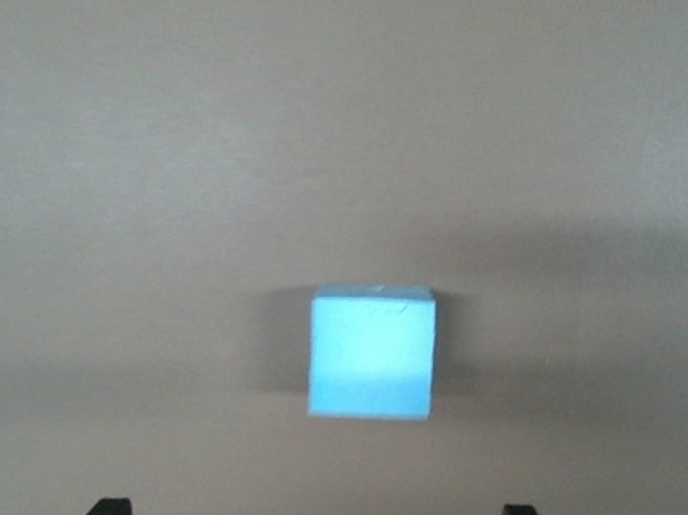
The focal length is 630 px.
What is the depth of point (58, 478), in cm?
38.0
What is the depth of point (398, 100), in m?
0.345
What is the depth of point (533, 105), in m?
0.344
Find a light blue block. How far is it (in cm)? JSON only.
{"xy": [372, 365], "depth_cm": 30.7}
